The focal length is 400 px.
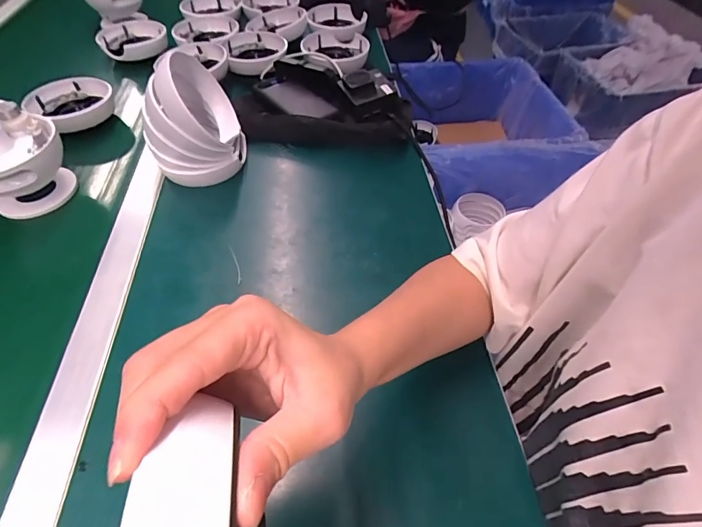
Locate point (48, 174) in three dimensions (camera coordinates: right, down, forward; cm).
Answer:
(-38.5, -11.4, 50.8)

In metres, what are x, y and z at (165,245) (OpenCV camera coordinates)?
(-0.208, -0.020, 0.446)

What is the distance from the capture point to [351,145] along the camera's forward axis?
54.4 centimetres

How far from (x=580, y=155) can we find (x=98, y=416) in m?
0.96

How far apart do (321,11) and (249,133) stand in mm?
456

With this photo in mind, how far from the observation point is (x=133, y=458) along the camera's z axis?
0.370 ft

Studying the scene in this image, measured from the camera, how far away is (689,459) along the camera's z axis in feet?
0.54

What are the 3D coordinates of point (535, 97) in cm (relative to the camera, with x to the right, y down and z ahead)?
(52.2, -47.1, 113.0)

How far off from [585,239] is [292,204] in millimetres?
338

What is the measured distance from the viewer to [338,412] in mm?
152

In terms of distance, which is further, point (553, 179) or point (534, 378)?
point (553, 179)

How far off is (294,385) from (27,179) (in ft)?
1.56

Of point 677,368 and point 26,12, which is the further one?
point 26,12

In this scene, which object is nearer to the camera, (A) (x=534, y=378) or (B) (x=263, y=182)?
(A) (x=534, y=378)

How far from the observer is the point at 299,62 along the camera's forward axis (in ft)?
2.07

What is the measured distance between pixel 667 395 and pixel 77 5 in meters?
1.11

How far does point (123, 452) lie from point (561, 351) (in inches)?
10.88

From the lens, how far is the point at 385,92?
601 mm

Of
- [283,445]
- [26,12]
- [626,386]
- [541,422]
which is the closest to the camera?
[283,445]

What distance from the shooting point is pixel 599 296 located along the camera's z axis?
24.0cm

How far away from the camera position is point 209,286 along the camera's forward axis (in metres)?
0.42

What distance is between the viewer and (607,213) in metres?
0.22

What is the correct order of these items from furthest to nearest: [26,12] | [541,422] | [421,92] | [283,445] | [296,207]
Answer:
1. [421,92]
2. [26,12]
3. [296,207]
4. [541,422]
5. [283,445]
